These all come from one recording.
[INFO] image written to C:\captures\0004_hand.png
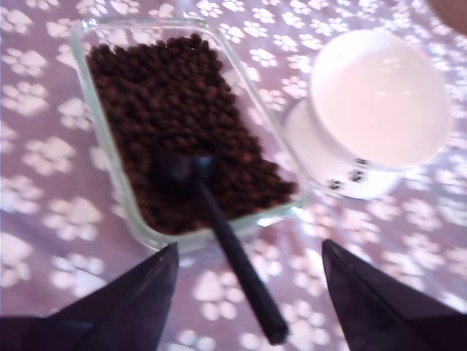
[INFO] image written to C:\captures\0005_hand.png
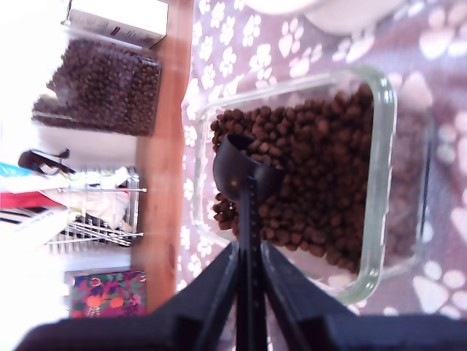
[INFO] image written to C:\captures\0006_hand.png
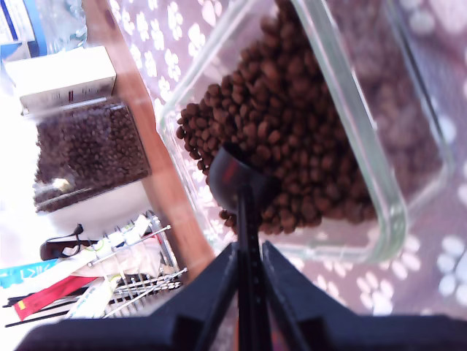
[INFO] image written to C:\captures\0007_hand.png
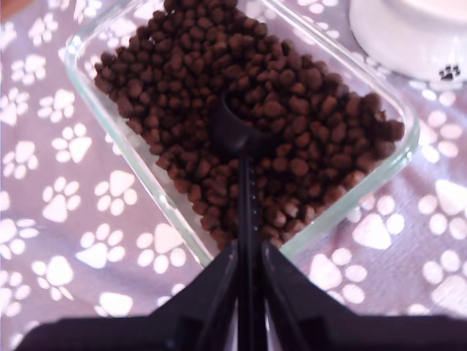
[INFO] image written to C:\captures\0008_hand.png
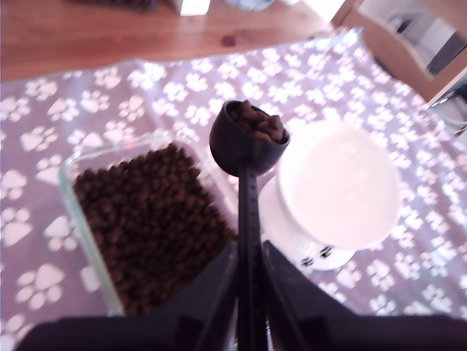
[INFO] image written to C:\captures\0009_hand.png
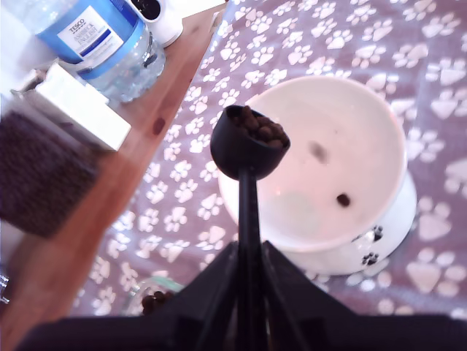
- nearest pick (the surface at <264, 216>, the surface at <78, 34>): the surface at <264, 216>
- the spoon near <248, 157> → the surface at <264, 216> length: 0.068 m
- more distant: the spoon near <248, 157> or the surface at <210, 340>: the spoon near <248, 157>
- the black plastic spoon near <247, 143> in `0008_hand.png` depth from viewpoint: 0.178 m
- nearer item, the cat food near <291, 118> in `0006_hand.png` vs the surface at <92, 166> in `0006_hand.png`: the cat food near <291, 118> in `0006_hand.png`
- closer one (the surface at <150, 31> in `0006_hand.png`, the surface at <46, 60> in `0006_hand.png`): the surface at <150, 31> in `0006_hand.png`
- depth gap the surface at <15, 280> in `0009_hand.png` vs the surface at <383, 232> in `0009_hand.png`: 0.284 m
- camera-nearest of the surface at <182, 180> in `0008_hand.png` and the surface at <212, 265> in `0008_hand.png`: the surface at <212, 265> in `0008_hand.png`
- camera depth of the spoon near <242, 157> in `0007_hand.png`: 0.176 m
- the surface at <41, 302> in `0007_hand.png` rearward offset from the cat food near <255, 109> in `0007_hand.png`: 0.032 m
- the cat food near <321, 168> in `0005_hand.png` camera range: 0.200 m
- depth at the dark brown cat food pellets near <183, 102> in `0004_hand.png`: 0.252 m
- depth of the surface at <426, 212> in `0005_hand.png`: 0.188 m
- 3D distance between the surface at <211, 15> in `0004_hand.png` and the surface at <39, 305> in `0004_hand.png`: 0.349 m
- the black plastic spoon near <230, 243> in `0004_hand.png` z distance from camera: 0.152 m
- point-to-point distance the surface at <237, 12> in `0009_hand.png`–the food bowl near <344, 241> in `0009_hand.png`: 0.491 m
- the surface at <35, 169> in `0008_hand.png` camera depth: 0.304 m
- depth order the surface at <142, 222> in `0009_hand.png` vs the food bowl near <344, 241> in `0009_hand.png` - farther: the surface at <142, 222> in `0009_hand.png`
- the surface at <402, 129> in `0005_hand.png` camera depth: 0.191 m
